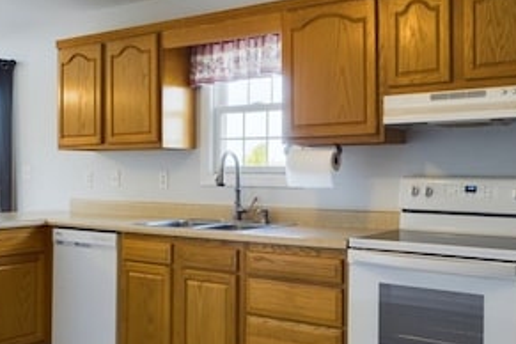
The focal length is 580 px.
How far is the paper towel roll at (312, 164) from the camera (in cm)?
316.2
